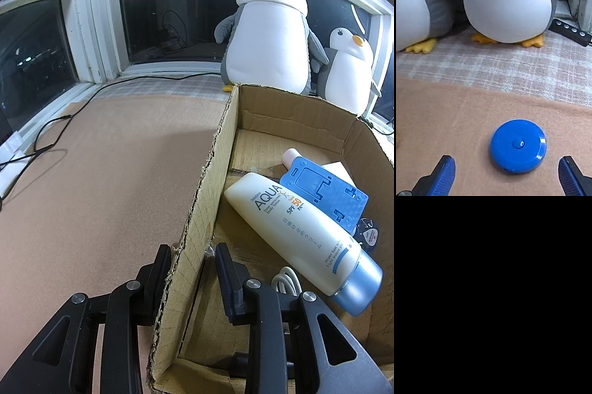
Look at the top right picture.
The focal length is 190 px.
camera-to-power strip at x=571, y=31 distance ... 25 cm
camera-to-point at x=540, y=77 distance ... 22 cm
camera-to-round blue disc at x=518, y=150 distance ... 16 cm
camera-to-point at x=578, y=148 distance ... 16 cm
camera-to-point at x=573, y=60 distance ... 23 cm
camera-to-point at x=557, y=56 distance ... 24 cm
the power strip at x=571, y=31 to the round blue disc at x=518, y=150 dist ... 20 cm
